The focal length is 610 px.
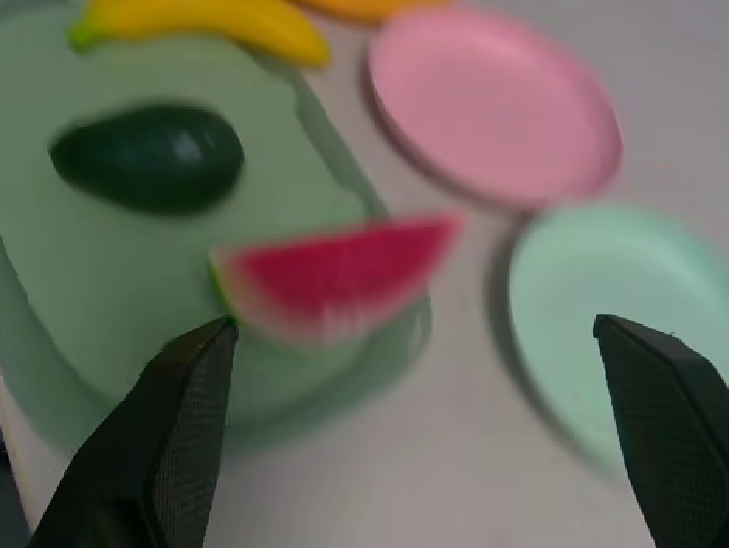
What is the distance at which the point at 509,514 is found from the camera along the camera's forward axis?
11.53 inches

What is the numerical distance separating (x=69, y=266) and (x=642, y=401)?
273mm

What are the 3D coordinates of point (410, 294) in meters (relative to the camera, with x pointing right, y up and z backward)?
(0.026, -0.012, -0.344)

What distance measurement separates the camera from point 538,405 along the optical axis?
33.1 centimetres

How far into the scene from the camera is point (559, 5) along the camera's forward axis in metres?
0.57

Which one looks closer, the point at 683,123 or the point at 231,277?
the point at 231,277

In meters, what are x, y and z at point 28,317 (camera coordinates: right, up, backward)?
(-0.154, -0.020, -0.279)

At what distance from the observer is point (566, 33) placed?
541mm

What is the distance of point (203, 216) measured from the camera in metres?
0.34

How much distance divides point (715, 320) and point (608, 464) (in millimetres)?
144

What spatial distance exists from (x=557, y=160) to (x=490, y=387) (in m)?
0.19

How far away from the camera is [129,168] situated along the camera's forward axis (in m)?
0.30

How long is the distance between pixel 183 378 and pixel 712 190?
0.49 meters

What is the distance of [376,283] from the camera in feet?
1.10

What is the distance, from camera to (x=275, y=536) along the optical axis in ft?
0.85

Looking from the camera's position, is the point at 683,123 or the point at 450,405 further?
the point at 683,123

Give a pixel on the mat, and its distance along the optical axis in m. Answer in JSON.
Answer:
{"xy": [65, 238], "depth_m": 0.304}

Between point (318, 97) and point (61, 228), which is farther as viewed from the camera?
point (318, 97)
